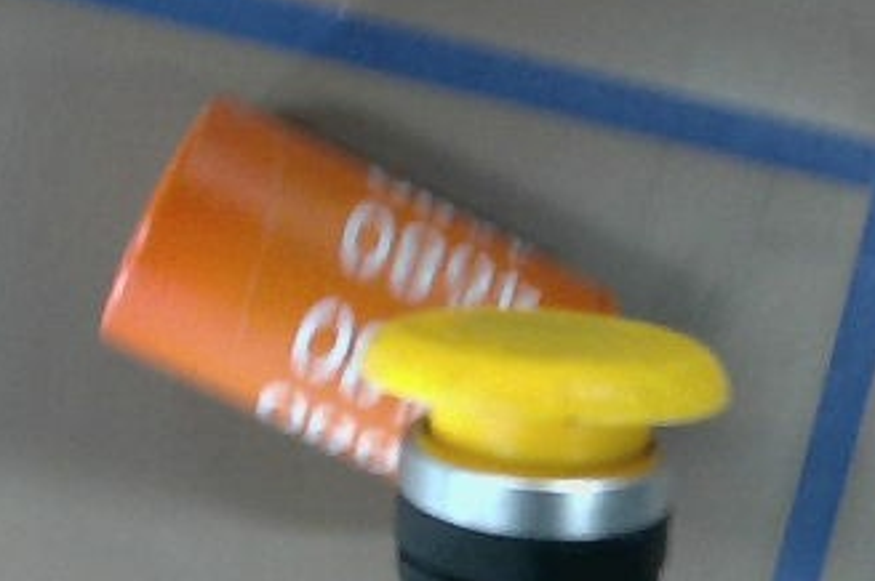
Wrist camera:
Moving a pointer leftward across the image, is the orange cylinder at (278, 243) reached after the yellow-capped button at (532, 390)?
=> yes
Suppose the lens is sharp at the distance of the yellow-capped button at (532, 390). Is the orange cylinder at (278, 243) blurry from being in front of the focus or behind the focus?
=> behind the focus
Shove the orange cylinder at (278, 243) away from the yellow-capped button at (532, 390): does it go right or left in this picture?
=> left
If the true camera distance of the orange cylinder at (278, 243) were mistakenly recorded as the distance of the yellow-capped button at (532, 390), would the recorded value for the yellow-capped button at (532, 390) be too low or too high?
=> too high
